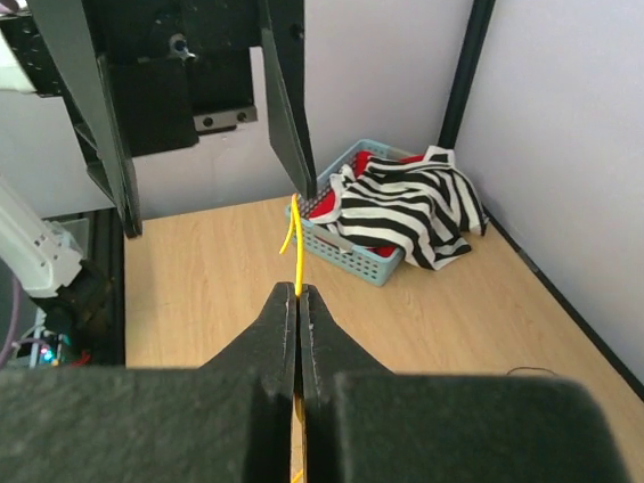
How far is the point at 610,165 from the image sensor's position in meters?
0.661

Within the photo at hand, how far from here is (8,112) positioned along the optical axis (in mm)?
727

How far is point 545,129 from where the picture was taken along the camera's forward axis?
0.769 meters

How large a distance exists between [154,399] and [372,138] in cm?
99.4

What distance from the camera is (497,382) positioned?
0.110ft

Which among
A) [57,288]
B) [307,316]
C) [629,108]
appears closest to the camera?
[307,316]

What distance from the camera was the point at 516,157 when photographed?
853 mm

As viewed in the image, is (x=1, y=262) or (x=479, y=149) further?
(x=479, y=149)

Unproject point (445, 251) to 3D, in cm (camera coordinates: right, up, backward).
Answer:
(22.8, -1.8, -83.5)

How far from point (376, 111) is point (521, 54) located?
0.289 metres

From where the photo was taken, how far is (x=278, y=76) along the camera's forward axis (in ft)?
0.634

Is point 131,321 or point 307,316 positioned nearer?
point 307,316

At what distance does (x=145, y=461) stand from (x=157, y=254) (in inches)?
33.31

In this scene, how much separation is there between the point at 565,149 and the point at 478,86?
10.33 inches

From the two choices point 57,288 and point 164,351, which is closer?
point 57,288

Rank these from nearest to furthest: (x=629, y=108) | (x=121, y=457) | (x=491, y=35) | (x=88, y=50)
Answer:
(x=121, y=457)
(x=88, y=50)
(x=629, y=108)
(x=491, y=35)

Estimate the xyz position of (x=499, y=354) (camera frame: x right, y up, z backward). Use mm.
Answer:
(272, -173, -688)

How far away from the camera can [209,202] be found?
969 millimetres

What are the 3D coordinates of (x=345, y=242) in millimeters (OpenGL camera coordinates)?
(39, -1, -746)

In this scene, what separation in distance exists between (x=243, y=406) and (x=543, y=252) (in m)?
0.898

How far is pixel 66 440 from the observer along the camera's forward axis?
0.099 ft

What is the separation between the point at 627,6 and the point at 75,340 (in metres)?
0.883

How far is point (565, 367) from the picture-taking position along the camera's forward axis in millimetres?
674
